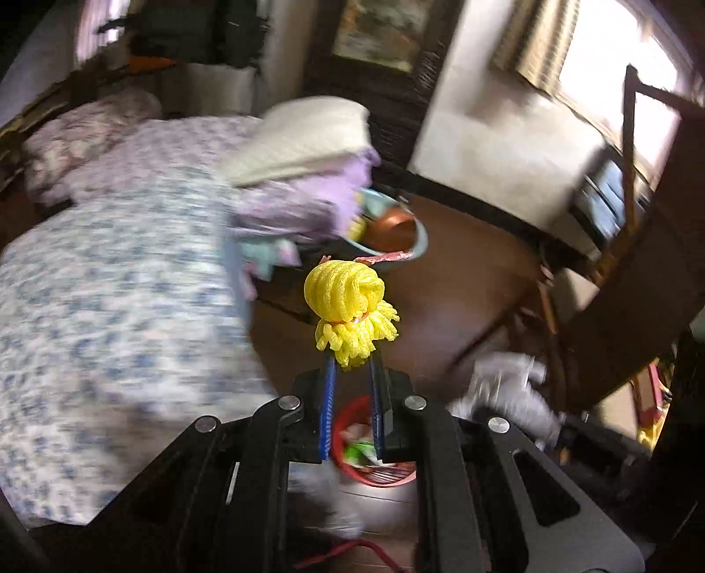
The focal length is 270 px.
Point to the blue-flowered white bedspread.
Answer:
(110, 308)

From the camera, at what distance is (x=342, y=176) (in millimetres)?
619

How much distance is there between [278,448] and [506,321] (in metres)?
0.738

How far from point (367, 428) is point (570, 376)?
458 mm

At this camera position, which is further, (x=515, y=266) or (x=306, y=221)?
(x=515, y=266)

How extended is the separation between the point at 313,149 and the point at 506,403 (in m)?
0.539

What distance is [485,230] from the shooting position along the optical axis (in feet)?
4.815

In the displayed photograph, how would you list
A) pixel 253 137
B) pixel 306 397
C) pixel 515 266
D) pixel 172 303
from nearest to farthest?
pixel 306 397 → pixel 172 303 → pixel 253 137 → pixel 515 266

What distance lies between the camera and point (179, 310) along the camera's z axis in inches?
8.94

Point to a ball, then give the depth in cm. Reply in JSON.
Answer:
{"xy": [347, 308], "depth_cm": 10.9}

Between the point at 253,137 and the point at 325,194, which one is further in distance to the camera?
the point at 253,137

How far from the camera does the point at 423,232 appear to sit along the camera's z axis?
104.7 cm

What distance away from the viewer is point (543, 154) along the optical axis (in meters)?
1.121

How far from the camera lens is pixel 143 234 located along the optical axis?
276 millimetres

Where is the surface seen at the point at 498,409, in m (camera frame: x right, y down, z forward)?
(0.082, 0.071, 0.125)

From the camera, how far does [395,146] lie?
110.8cm

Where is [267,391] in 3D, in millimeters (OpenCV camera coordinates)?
(-74, 94, 213)

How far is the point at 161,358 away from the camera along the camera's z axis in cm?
19.3

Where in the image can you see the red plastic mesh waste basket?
(378, 475)

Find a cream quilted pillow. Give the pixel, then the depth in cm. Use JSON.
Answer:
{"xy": [304, 141], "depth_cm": 51.5}

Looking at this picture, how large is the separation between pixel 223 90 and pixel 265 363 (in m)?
1.486
